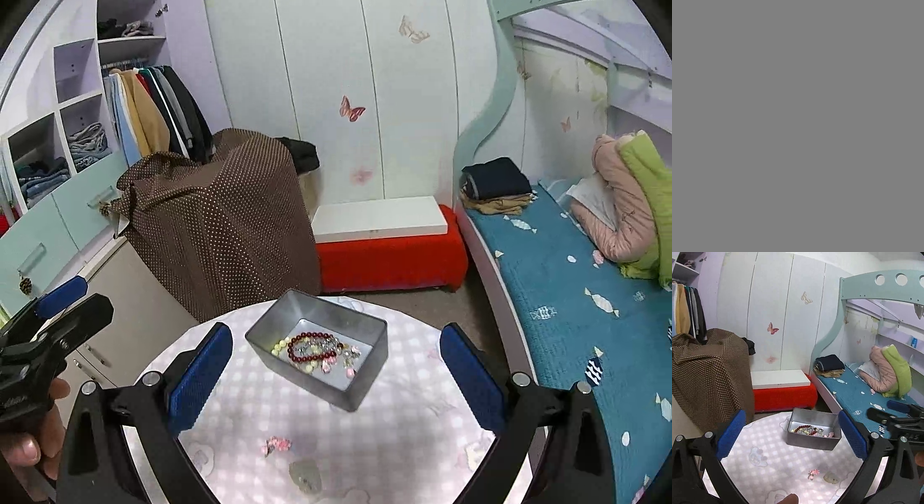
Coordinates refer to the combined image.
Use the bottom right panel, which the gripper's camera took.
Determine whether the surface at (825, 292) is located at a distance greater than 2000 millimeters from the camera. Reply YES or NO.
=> NO
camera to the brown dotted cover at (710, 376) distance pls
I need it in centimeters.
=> Approximately 48.2 centimeters.
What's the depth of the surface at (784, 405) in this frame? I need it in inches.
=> Approximately 49.7 inches.
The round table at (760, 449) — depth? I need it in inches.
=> The round table at (760, 449) sits about 10.8 inches away.
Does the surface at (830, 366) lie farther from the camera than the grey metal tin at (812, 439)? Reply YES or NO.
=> YES
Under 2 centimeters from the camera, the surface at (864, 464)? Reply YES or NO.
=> NO
